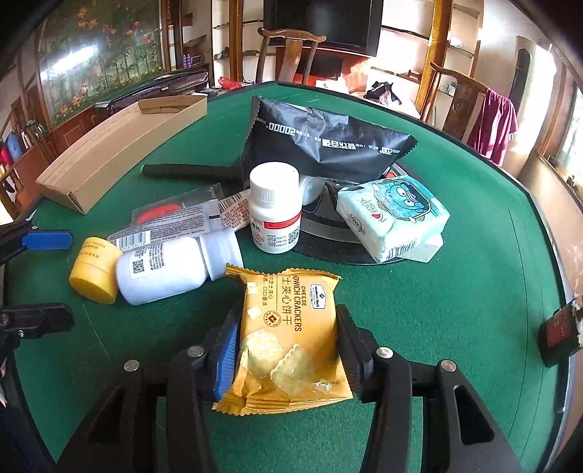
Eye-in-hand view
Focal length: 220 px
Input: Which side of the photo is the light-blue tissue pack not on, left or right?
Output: Left.
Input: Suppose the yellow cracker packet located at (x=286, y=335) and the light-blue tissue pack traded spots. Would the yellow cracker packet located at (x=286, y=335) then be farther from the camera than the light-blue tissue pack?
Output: Yes.
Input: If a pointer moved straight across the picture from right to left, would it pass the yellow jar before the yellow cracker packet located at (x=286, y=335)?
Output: No.
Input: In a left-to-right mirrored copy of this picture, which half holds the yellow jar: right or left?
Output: Right.
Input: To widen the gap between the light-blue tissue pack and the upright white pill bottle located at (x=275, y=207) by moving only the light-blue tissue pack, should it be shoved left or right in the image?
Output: Right.
